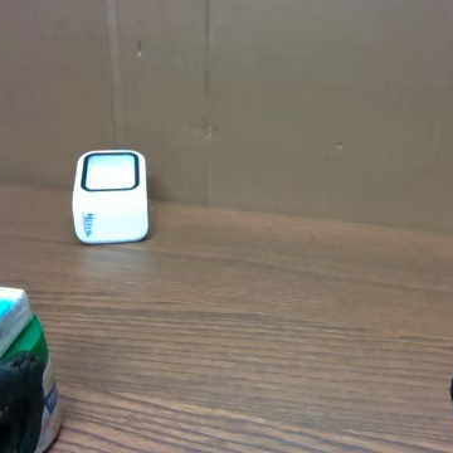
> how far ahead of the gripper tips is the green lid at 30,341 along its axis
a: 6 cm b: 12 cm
b
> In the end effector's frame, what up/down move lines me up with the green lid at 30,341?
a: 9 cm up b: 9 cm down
b
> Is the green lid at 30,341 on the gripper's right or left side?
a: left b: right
a
